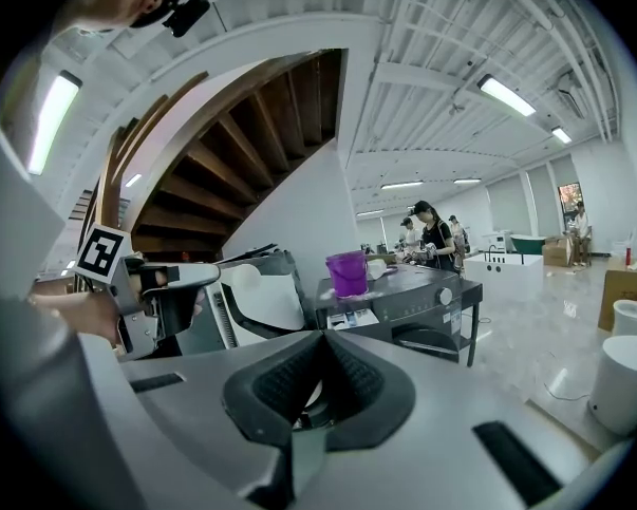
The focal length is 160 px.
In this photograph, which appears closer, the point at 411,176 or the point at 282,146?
the point at 282,146

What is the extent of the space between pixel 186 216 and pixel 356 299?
1.59 m

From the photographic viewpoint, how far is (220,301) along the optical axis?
62.7 cm

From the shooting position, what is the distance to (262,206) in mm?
1906

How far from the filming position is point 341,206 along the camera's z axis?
197.1 centimetres

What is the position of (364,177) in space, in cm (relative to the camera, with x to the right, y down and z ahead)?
(114.5, -192.8, 363.1)

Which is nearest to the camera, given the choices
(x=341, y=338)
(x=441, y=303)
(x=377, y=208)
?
(x=341, y=338)

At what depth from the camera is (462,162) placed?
2.78 meters

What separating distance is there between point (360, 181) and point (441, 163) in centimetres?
210.1

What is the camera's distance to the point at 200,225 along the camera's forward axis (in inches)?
55.67

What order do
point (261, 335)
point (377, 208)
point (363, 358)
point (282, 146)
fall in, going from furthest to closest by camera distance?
point (377, 208) → point (282, 146) → point (261, 335) → point (363, 358)

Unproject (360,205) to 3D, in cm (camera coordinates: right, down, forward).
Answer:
(120.7, -143.1, 435.5)

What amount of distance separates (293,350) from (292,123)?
68.06 inches

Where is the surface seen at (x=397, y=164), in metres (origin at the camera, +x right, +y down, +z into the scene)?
(1.735, -2.017, 2.992)

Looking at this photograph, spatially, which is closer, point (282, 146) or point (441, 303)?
point (441, 303)

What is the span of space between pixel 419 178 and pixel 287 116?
4236mm

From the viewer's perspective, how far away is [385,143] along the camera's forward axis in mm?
2253

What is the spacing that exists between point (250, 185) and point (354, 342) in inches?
78.80

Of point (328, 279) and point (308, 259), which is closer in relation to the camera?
point (328, 279)

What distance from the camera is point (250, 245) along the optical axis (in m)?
1.93

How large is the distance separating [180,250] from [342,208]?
1.90 meters

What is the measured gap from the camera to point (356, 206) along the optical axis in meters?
4.36

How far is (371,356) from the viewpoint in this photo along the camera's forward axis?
72 millimetres
